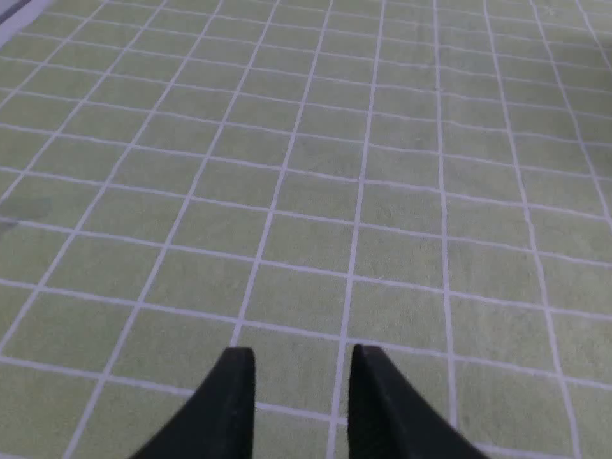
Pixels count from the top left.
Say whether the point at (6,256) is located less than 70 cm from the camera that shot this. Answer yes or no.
Yes.

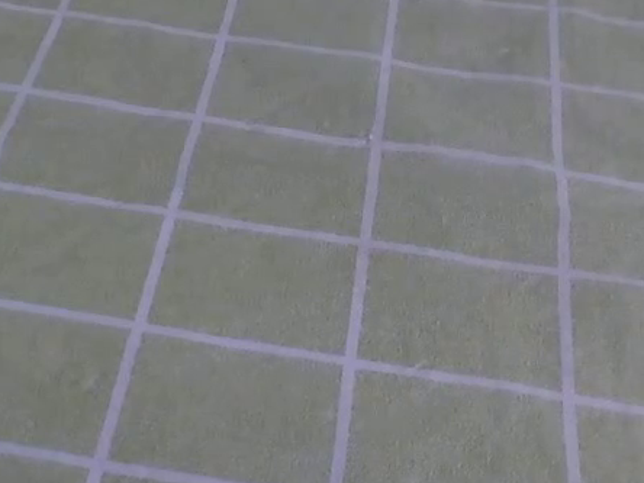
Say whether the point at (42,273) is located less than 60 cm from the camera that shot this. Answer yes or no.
Yes.

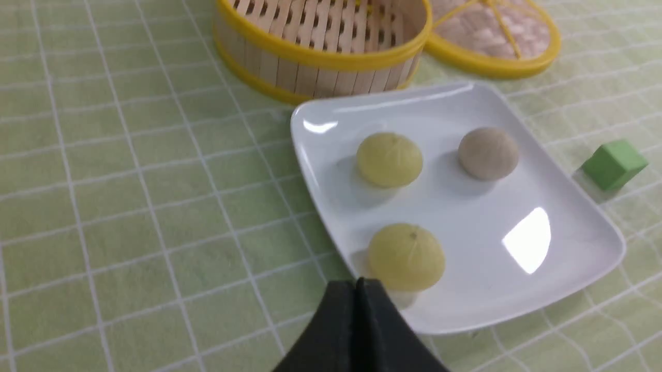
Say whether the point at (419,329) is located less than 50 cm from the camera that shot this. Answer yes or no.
Yes.

